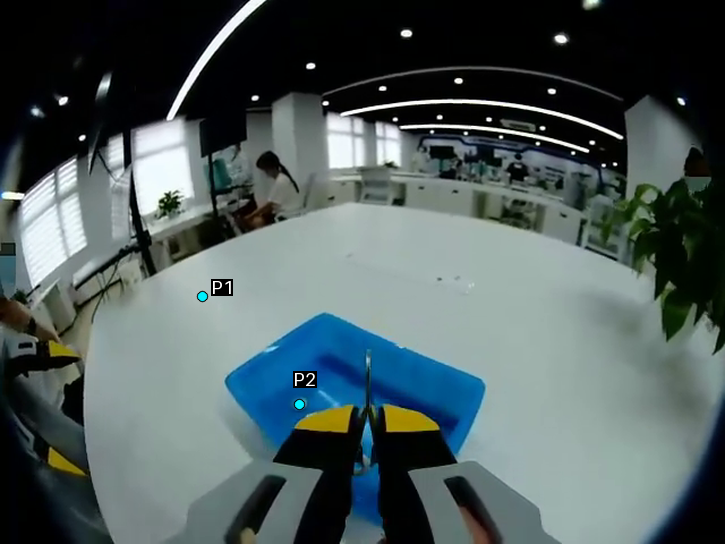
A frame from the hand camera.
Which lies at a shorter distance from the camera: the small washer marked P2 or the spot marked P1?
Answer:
small washer marked P2
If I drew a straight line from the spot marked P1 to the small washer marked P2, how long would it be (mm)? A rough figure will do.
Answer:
323
